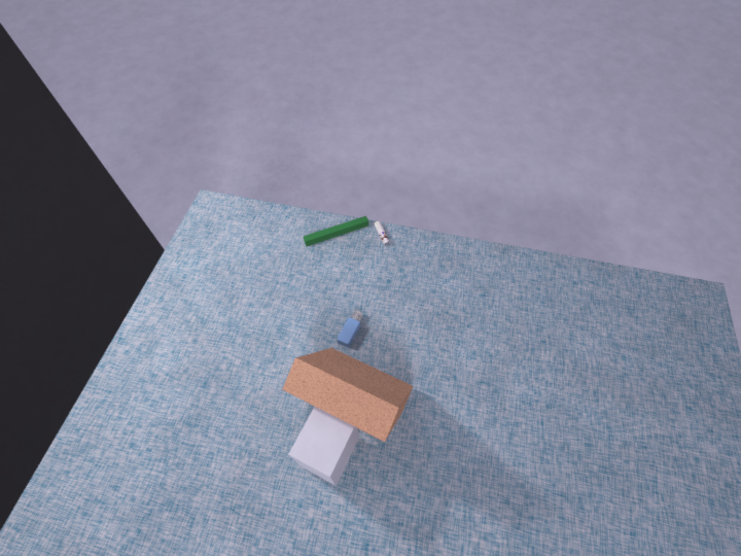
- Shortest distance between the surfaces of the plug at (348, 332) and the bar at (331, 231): 14 centimetres
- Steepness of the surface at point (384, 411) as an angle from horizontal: 29 degrees
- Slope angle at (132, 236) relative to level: 90 degrees
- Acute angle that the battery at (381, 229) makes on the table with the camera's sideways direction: 70 degrees
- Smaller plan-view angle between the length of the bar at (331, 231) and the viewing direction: 67 degrees
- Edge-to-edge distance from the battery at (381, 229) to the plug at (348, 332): 12 centimetres
